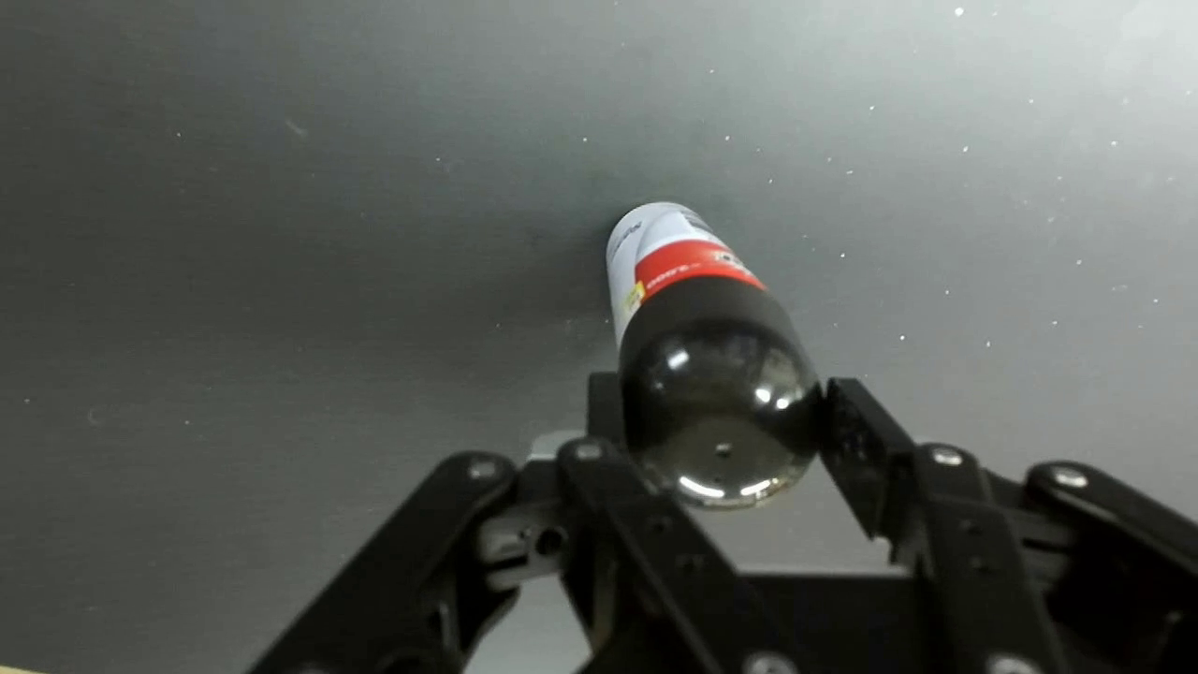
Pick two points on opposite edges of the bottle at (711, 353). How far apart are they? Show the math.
True size ≈ 4.4 cm
Edges: (619, 364), (799, 343)
Size in pixels = √((799 - 619)² + (364 - 343)²) = 181 px
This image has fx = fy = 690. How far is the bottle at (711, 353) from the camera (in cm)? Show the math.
Depth = focal length × true size / size in pixels = 690 × 4.4 / 181 = 16.8 cm
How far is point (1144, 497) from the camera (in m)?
0.112
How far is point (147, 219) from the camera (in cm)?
32.1
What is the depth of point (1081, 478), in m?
0.116
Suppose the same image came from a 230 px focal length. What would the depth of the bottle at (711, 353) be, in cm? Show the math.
Depth = focal length × true size / size in pixels = 230 × 4.4 / 181 = 5.6 cm
